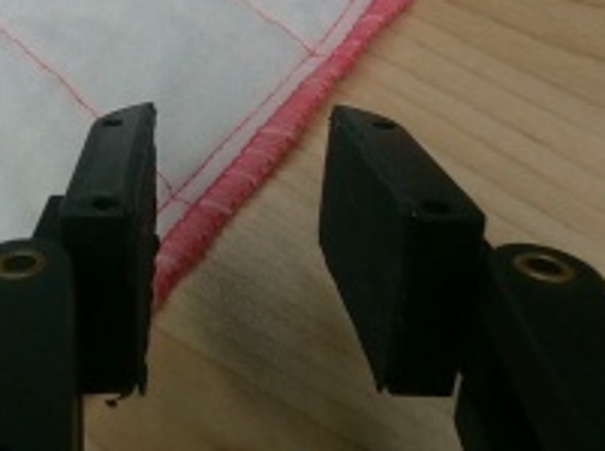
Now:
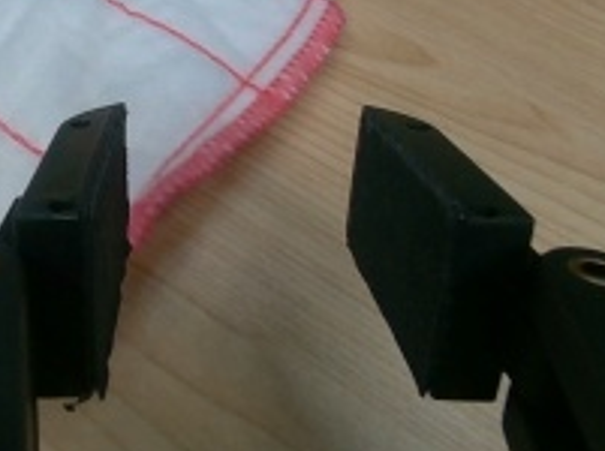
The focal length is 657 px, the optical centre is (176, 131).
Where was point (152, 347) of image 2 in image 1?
[496, 15]
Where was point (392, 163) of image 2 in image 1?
on the gripper
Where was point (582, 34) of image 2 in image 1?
out of view
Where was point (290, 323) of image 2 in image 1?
out of view
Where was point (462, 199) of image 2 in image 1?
on the gripper
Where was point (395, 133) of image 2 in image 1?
on the gripper
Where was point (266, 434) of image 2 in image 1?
out of view
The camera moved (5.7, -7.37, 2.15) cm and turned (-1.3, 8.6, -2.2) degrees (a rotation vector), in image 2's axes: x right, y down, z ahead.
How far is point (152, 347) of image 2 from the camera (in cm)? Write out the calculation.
Match in image 1: (496, 15)
Lens distortion: small
With the camera's turn undone = (496, 15) rotated by (1.3, -8.6, 2.2) degrees = (387, 17)
Shift in y = 17 − 347 = -330 px
Pixels from centre = 17 − 131 = -114 px
Depth = (focal length × move down − pixels from centre × move ahead) ÷ shift = (657 × (-7.37) − (-114) × 2.15) ÷ (-330) = (-4842.09 − (-245.1)) ÷ (-330) = -4596.99 ÷ (-330) = 13.9 cm
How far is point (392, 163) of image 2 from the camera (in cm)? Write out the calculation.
Match in image 1: it moves with the camera, so can't triangulate
Depth by eye ≈ 8.2 cm
